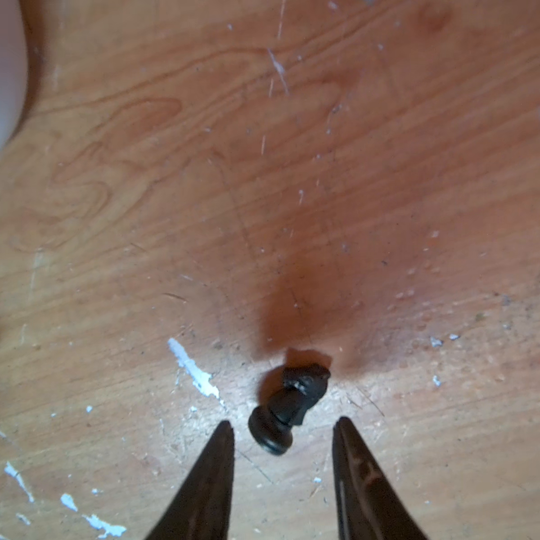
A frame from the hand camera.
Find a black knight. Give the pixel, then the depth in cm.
[296, 397], 10.9 cm
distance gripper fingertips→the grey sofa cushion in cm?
I can't tell, because I don't see any grey sofa cushion.
